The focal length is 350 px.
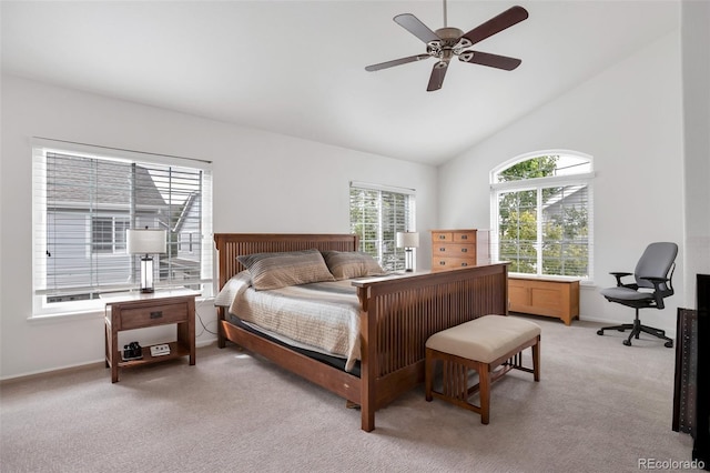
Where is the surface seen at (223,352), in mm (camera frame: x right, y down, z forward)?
(-1363, 1202, 3625)

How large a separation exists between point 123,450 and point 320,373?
119cm

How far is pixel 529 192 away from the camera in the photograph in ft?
18.1

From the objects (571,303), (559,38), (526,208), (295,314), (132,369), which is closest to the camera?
(295,314)

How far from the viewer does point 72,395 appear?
8.57 ft

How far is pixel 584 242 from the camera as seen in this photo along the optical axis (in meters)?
4.99

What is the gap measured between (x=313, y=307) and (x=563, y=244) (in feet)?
14.1

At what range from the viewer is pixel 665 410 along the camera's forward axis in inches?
91.7

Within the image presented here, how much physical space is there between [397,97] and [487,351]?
316cm

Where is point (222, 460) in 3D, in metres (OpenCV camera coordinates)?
(-0.71, 1.19, 1.86)

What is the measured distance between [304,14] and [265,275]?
2276mm

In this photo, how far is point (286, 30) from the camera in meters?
2.91

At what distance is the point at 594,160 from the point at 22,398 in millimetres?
6568

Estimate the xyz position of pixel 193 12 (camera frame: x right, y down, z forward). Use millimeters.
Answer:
(-1180, -1634, 2555)

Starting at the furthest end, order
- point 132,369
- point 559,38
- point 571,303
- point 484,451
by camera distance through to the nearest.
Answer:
1. point 571,303
2. point 559,38
3. point 132,369
4. point 484,451

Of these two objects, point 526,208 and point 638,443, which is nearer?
point 638,443

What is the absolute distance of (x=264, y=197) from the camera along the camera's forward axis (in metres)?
4.29

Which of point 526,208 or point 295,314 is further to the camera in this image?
point 526,208

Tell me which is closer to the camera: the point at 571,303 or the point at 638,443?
the point at 638,443

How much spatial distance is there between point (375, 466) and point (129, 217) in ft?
10.4

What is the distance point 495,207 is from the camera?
592cm

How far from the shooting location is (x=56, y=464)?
183 centimetres

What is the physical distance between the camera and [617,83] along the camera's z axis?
459 centimetres
